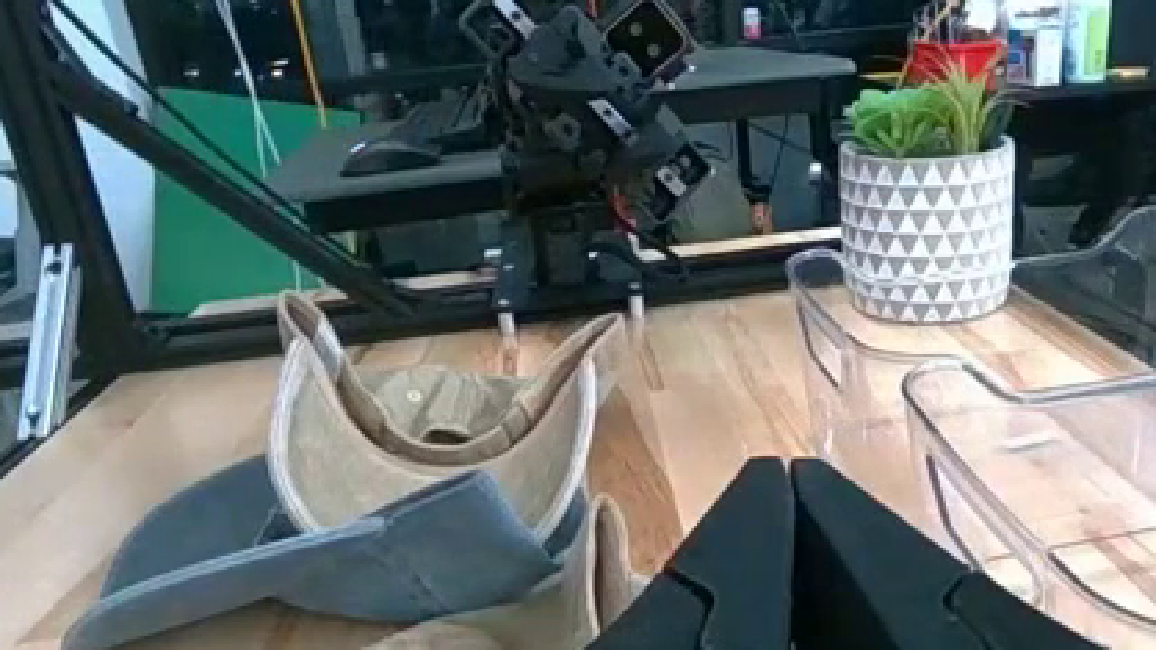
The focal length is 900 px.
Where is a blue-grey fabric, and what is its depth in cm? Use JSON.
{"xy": [441, 557], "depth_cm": 35.0}
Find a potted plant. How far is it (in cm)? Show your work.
Pixel: (927, 161)
Endpoints: (927, 84), (927, 322)
Apparent span = 322 - 84 = 238 px
True span: about 17.8 cm
Depth = focal length * true span / apparent span = 900 * 17.8 / 238 = 67.3 cm
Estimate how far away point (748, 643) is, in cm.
6.3
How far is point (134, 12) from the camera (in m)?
3.388
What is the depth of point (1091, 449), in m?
0.484
